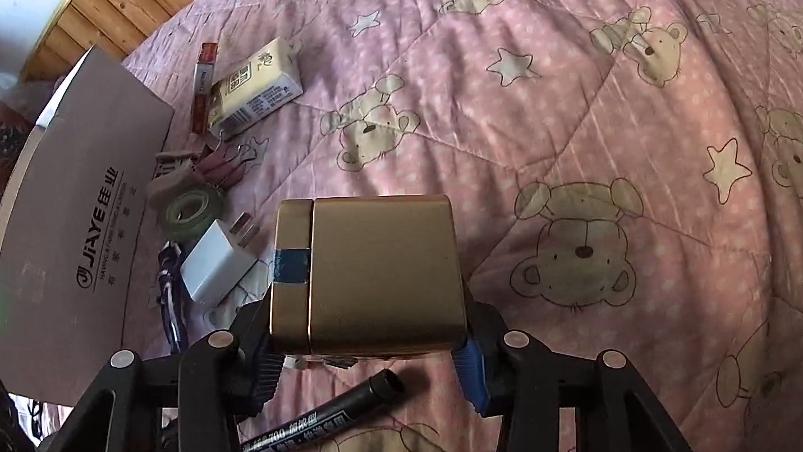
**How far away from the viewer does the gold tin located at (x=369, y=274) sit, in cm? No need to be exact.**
Approx. 9 cm

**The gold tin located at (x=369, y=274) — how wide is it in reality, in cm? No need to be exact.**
Approx. 5 cm

